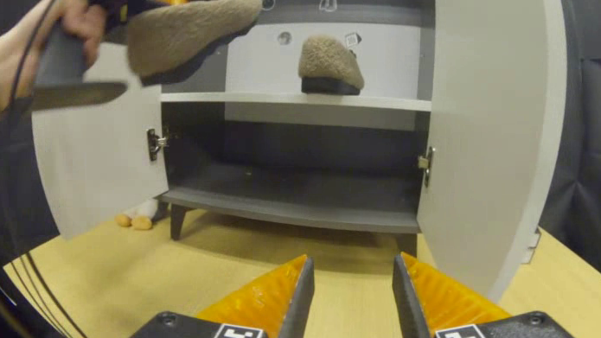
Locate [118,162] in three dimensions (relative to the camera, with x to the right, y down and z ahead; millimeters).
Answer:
(-300, -5, 378)

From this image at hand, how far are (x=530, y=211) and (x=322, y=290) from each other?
1.200ft

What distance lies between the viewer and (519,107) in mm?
125

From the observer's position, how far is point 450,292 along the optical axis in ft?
0.310

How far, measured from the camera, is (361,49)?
0.586 meters

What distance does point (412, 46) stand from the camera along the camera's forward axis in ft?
1.798

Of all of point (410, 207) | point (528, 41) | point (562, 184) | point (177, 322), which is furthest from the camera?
point (562, 184)

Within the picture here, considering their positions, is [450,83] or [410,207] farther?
[410,207]

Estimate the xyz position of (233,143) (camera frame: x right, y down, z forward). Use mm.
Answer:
(-182, -77, 735)

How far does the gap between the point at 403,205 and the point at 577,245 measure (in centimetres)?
102.3

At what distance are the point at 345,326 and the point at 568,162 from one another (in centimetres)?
107.0

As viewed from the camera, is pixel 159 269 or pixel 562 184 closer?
pixel 159 269

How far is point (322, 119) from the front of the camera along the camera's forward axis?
0.660 meters

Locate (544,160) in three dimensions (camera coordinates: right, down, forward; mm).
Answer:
(129, -3, 106)

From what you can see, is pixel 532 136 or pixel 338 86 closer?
pixel 532 136

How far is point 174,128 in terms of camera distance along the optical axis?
1.692 feet

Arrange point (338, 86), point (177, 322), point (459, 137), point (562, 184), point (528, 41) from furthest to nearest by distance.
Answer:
1. point (562, 184)
2. point (338, 86)
3. point (459, 137)
4. point (528, 41)
5. point (177, 322)

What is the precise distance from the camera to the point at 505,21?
123 millimetres

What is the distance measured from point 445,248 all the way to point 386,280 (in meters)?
0.210

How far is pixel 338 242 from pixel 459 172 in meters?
0.371

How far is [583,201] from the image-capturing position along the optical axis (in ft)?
2.149

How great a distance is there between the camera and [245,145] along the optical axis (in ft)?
2.392

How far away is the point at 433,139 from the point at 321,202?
0.226 meters
